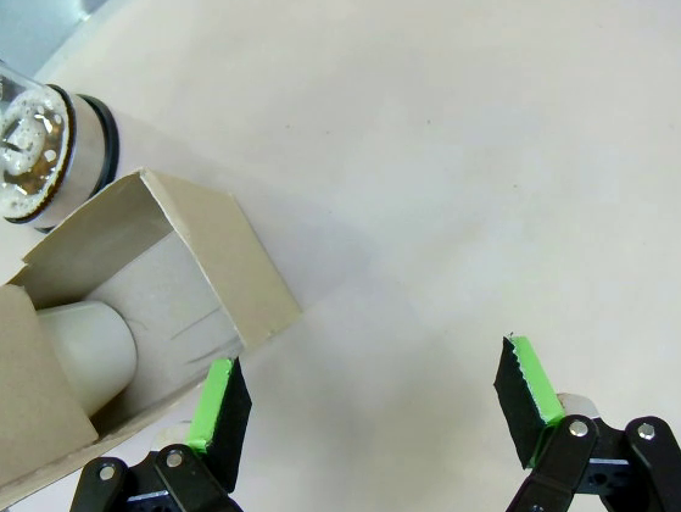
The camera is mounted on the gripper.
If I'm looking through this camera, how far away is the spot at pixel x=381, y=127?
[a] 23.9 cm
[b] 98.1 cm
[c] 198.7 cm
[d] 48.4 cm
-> a
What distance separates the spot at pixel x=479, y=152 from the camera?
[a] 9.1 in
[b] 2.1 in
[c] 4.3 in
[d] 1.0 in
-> a
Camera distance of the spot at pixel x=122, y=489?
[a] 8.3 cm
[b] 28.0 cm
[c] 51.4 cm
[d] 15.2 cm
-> a
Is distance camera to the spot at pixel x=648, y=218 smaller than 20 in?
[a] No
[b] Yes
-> b
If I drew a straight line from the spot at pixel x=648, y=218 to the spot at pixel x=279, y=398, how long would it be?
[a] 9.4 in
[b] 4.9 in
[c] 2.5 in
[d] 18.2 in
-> a
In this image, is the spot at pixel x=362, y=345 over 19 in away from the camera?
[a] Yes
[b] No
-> b
